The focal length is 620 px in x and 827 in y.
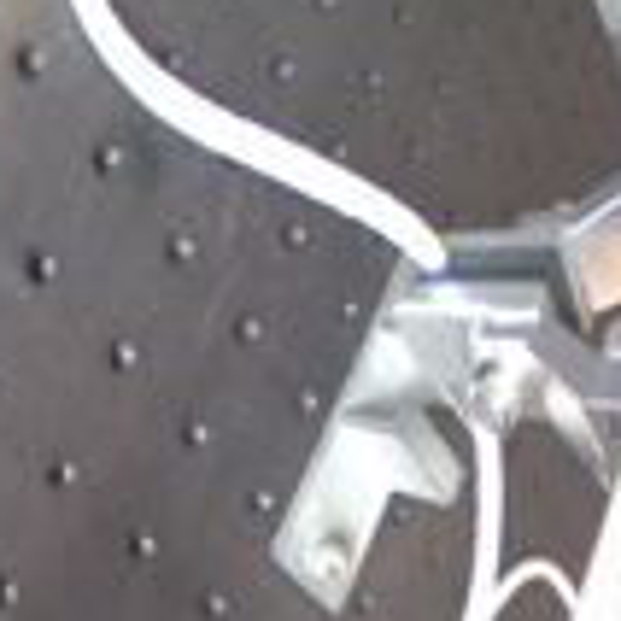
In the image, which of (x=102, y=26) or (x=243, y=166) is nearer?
(x=102, y=26)

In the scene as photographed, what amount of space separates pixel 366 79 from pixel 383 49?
0.01m

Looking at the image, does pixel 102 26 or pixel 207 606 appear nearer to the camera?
pixel 102 26

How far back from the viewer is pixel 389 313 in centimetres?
18.6

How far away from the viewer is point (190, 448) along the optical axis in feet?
0.49

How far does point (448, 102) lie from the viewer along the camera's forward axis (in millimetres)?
209

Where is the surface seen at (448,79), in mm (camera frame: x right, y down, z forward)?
(49, -62, 209)

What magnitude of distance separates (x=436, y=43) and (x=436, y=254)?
0.314ft

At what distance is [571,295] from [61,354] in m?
0.11

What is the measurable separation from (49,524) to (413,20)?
16.1 centimetres

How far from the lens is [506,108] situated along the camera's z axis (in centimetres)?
23.2

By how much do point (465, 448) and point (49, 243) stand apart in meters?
0.15

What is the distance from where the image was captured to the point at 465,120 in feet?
0.71

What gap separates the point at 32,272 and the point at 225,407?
54 millimetres

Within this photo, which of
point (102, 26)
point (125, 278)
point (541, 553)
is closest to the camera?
point (102, 26)

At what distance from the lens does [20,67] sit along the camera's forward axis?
12.2cm

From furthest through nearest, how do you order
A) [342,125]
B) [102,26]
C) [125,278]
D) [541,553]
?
1. [541,553]
2. [342,125]
3. [125,278]
4. [102,26]

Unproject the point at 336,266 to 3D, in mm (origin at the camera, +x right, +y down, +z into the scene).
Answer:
(8, -10, 177)

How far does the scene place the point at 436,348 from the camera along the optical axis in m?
0.14

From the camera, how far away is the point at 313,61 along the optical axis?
0.17 meters

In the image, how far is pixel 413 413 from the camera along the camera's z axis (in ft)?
0.52

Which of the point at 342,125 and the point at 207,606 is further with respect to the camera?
the point at 342,125

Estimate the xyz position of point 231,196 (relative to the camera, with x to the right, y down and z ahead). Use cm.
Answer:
(-2.0, -2.2, 15.6)
